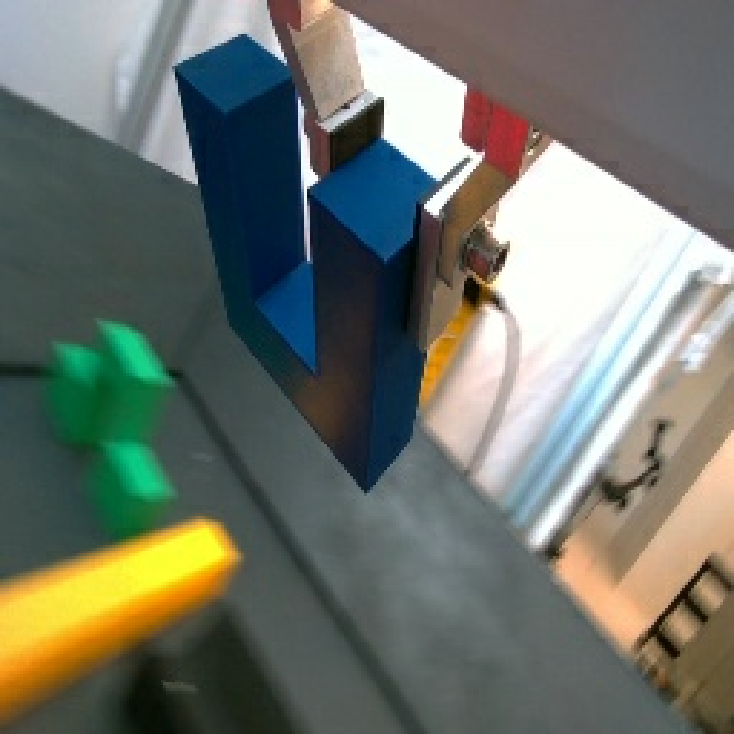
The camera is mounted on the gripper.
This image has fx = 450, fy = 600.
**I'm trying to figure out if the yellow bar near (58,623) or the green stepped block near (130,491) is closer to the camera. Which?**
The yellow bar.

**Planning a pinch grasp on the green stepped block near (130,491): how wide is it?**
63 millimeters.

